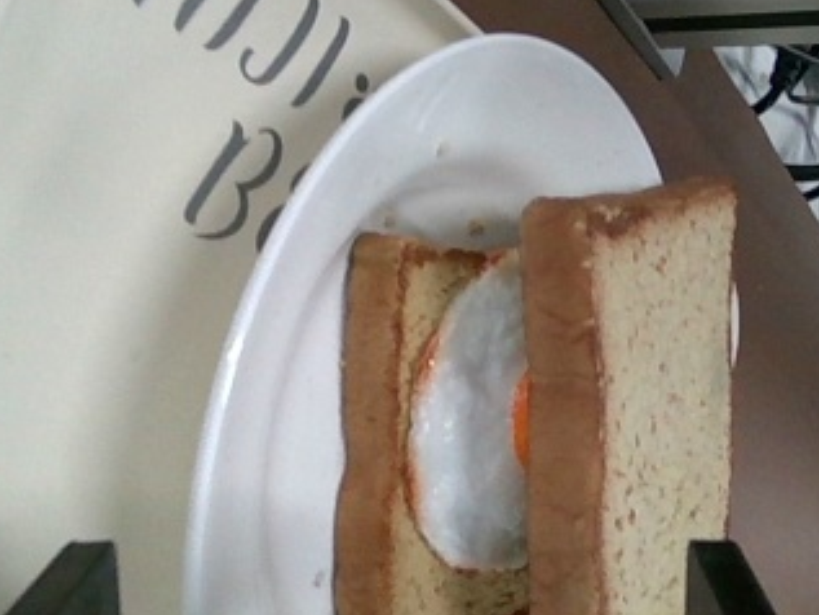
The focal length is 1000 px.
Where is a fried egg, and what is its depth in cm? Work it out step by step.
Position in the image: (468, 422)
Opposite edges: (467, 288), (467, 567)
Span in pixels = 567 − 288 = 279 px
Real span ≈ 7.5 cm
Depth = focal length × real span ÷ span in pixels = 1000 × 7.5 ÷ 279 = 26.9 cm
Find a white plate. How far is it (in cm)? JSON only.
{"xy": [497, 122], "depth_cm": 28.3}
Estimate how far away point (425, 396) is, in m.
0.251
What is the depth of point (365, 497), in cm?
25.1
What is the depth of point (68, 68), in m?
0.191
